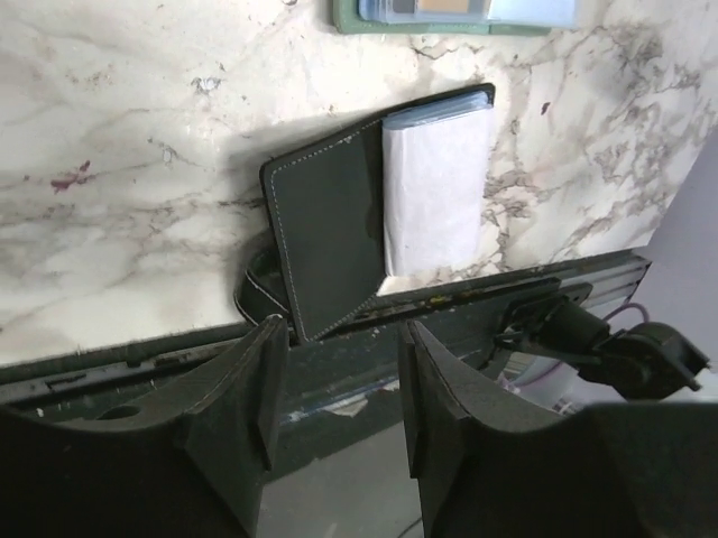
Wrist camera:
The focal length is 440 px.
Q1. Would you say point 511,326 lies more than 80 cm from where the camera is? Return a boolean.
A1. False

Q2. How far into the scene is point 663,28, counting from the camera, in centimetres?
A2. 36.1 cm.

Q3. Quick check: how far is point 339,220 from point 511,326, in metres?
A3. 0.304 m.

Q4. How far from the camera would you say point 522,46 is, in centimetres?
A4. 26.1 cm.

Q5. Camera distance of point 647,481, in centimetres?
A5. 3.1 cm.

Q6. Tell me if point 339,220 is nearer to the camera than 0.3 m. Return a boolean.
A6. True

